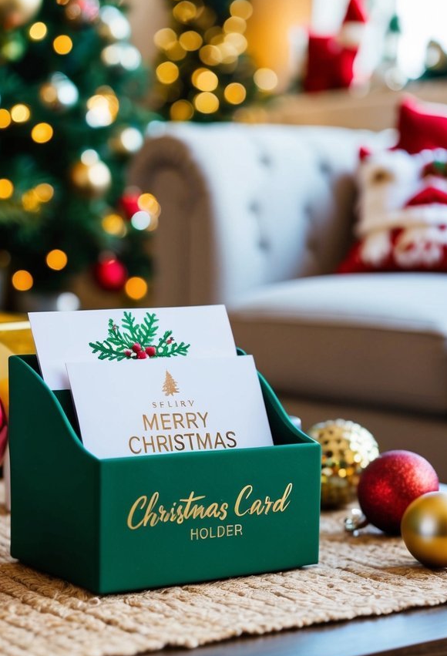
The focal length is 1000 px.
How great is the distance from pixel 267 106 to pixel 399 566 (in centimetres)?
336

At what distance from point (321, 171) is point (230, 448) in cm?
163

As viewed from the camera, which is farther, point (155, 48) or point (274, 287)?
point (155, 48)

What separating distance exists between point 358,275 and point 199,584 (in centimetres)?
140

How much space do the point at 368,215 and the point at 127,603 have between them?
1551 mm

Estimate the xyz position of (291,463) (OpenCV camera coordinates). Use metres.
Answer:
(0.05, 0.09, 0.69)

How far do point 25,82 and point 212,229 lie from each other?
1477 mm

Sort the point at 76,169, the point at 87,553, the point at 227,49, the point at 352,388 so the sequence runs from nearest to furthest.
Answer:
1. the point at 87,553
2. the point at 352,388
3. the point at 76,169
4. the point at 227,49

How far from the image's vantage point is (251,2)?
166 inches

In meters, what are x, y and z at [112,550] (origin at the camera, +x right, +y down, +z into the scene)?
(-0.07, 0.14, 0.63)

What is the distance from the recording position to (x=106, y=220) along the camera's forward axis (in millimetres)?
3329

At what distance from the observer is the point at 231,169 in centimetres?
206

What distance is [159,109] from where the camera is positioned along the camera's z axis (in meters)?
4.15

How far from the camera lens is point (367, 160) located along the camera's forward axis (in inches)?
83.8

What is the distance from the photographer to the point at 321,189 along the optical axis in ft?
7.30

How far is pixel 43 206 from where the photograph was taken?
122 inches

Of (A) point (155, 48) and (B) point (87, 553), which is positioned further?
(A) point (155, 48)

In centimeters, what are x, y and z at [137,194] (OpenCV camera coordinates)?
(-29, -45, 340)

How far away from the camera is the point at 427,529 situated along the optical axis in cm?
72

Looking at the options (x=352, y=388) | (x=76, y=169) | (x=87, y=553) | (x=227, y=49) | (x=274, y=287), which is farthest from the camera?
(x=227, y=49)

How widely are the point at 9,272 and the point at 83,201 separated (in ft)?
1.11

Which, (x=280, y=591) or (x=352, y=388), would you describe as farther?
(x=352, y=388)

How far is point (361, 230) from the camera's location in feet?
6.85
